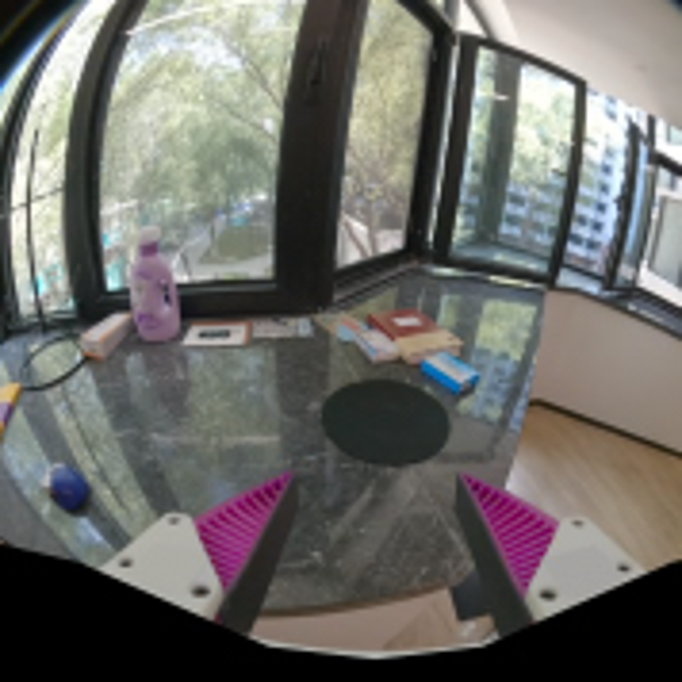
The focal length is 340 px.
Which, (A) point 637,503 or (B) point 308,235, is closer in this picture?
(B) point 308,235

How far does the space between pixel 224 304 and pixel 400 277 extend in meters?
0.70

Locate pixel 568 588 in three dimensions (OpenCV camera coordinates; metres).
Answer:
(0.057, 0.064, 0.052)

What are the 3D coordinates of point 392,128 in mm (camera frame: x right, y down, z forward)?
(159, -744, 988)

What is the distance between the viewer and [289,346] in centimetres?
75.5

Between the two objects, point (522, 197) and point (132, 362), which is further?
point (522, 197)

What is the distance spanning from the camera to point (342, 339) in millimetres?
800

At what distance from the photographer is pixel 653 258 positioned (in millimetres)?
1389

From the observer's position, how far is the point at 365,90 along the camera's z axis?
79.1cm

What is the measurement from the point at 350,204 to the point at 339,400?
0.64 metres

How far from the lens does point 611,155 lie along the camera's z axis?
45.43 inches

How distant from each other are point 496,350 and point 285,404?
54.8cm

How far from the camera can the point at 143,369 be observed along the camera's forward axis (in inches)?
24.88

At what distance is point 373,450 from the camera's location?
0.49 meters

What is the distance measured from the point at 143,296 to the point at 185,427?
0.36m

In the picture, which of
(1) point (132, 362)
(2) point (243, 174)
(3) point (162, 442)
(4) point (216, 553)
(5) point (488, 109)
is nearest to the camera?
(4) point (216, 553)

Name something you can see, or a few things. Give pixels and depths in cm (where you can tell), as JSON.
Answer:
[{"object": "glass table", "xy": [216, 427]}, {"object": "pink bottle", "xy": [155, 293], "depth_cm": 68.8}]

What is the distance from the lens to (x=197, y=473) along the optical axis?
16.61 inches
